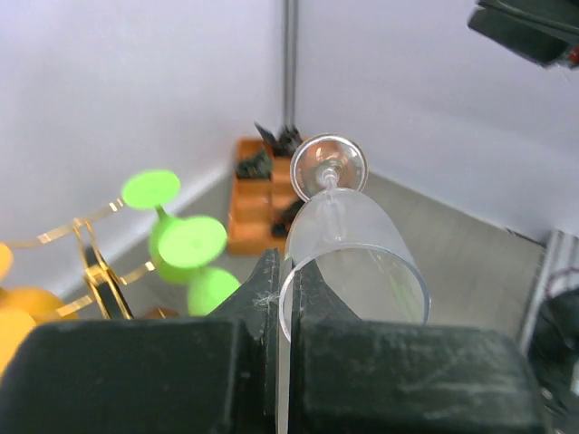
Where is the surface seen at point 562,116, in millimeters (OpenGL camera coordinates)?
(504, 186, -648)

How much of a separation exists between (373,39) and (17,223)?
0.76m

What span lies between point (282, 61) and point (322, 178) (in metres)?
0.72

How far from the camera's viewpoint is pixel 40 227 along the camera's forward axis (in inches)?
23.22

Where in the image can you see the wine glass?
(355, 243)

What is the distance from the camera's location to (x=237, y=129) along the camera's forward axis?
0.90 meters

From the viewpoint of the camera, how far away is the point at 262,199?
83.1 centimetres

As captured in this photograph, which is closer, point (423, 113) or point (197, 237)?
point (197, 237)

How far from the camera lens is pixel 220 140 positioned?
867 mm

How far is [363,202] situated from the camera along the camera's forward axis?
180mm

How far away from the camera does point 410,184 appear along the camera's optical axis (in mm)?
886

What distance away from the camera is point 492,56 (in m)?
0.66

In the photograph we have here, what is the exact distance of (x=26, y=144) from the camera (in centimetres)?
52.0

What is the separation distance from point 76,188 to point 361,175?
1.729 feet

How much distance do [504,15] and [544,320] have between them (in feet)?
1.80

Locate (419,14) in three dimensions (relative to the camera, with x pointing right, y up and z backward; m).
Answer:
(0.254, 0.398, -0.690)

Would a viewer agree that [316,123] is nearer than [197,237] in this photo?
No

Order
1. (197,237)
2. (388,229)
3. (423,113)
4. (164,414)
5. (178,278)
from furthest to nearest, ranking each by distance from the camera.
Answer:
(423,113) > (178,278) > (197,237) > (388,229) > (164,414)
